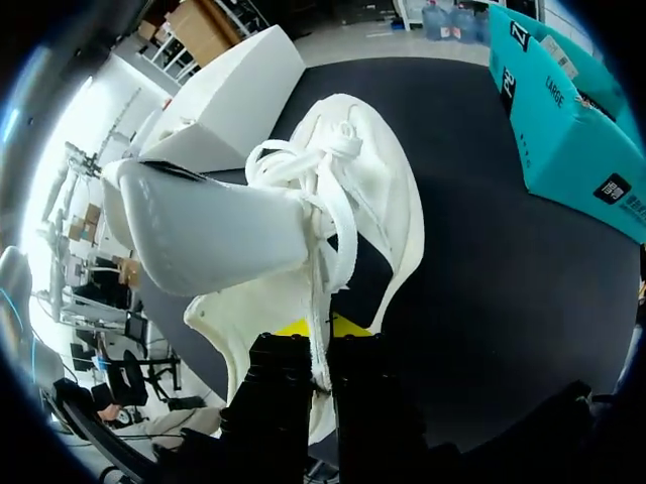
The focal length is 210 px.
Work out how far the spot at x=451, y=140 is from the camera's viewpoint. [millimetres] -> 221 millimetres
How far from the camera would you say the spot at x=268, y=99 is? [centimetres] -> 32.5 centimetres
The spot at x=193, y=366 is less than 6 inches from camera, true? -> no
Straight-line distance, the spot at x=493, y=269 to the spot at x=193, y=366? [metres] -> 0.491 metres
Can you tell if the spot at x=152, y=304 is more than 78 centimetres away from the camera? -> no
